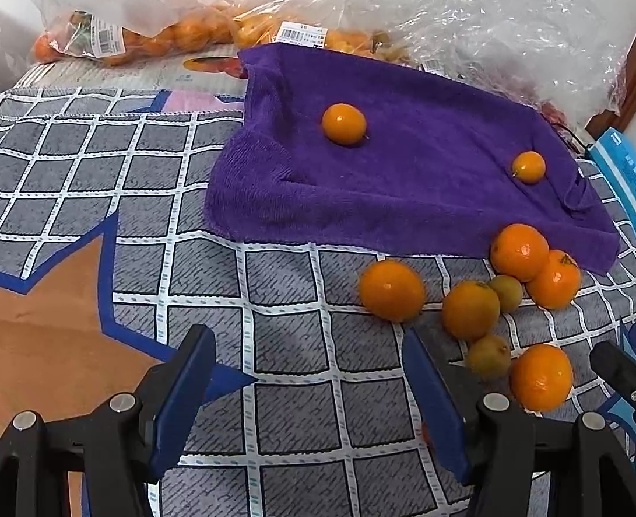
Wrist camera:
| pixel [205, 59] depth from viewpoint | 12.6in |
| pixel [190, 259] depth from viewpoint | 7.1in |
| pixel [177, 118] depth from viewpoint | 10.0in |
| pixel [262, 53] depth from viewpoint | 11.1in |
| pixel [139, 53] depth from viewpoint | 11.5in |
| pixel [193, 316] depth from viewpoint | 6.5in |
